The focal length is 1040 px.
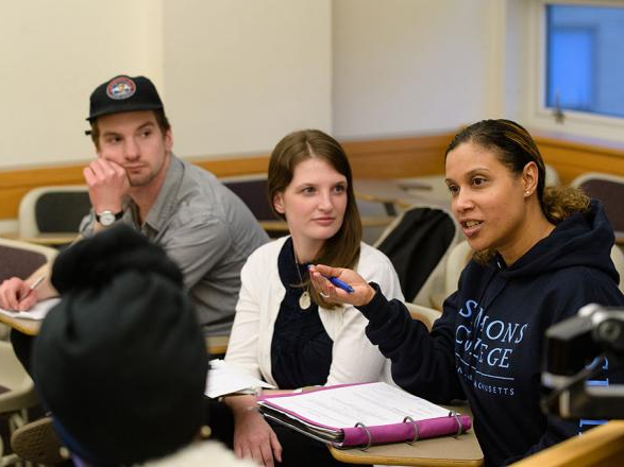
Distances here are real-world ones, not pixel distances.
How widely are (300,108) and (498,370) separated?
3161 millimetres

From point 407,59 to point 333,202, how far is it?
9.76ft

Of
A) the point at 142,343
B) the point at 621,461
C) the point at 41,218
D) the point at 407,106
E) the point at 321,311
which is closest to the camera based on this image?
the point at 142,343

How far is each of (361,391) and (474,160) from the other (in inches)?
22.9

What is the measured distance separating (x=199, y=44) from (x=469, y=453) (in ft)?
10.4

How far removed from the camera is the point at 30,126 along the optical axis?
15.6 feet

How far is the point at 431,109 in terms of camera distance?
5.79 metres

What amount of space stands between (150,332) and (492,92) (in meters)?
5.07

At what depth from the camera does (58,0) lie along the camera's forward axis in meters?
4.74

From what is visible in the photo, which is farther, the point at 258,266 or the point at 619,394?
the point at 258,266

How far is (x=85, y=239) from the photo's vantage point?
1.14 meters

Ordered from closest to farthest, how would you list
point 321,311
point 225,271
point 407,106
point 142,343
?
point 142,343
point 321,311
point 225,271
point 407,106

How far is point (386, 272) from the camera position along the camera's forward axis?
8.91 feet

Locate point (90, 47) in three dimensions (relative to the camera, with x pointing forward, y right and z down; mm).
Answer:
(4848, -1025, -865)

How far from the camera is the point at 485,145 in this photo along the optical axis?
7.40 feet

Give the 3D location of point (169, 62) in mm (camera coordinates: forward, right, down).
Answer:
(4801, -654, -789)

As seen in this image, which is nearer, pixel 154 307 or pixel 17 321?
pixel 154 307

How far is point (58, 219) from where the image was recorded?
4658 millimetres

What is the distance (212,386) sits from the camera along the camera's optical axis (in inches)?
98.2

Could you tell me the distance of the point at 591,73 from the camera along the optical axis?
17.9 feet

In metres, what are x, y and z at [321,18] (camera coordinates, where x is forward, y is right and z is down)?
(5.09, 0.05, -1.05)

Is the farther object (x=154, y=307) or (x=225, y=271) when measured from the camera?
(x=225, y=271)

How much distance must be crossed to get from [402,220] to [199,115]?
1568 mm
